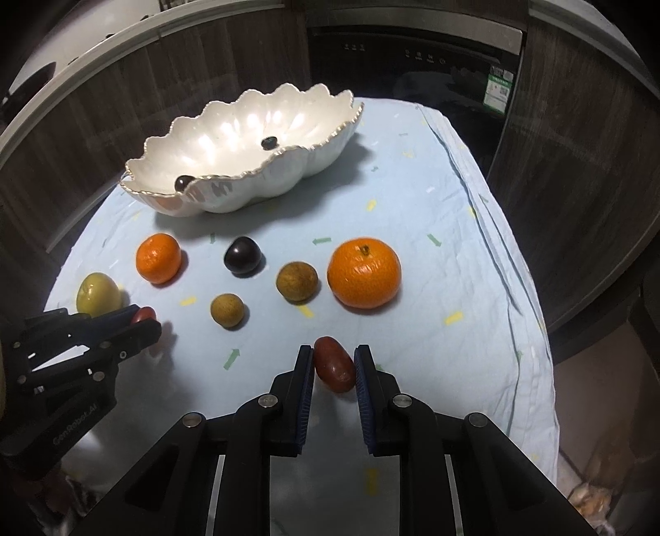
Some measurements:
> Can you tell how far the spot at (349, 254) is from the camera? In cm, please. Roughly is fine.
15 cm.
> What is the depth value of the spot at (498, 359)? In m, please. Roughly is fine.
0.13 m.
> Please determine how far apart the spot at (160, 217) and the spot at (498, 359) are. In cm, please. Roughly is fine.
35 cm.
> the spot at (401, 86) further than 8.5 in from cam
Yes.
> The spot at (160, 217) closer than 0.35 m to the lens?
Yes.
